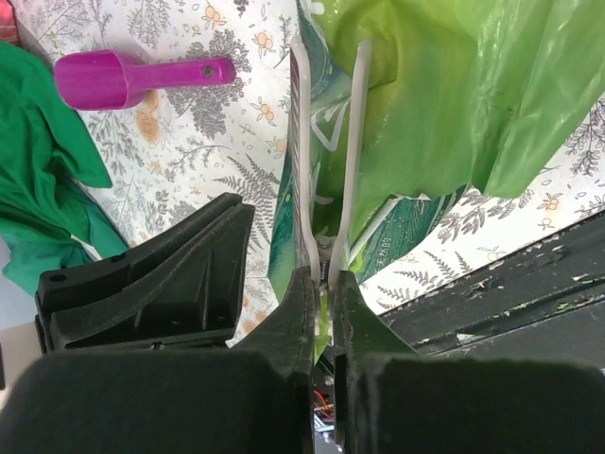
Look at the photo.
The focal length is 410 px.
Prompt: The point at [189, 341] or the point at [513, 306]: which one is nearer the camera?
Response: point at [189, 341]

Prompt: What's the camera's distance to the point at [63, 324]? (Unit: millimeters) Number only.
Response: 213

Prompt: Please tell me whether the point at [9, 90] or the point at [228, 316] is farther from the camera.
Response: point at [9, 90]

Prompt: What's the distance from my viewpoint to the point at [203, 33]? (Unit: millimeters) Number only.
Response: 389

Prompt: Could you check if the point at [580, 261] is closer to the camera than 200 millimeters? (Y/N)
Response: N

